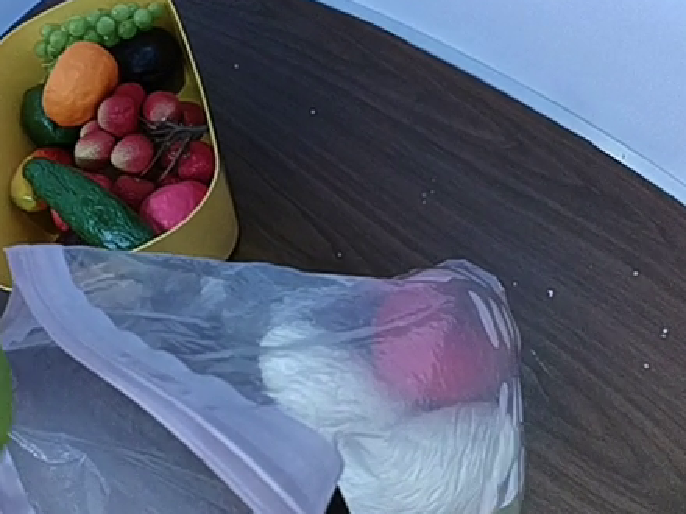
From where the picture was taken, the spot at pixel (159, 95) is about 17.6 in away.
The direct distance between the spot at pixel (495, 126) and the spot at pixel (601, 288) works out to 7.2 in.
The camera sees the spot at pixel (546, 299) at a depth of 16.6 in.
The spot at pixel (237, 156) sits 19.4 in from the camera.
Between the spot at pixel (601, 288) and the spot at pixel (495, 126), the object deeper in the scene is the spot at pixel (495, 126).
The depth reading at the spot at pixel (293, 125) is 19.8 in.
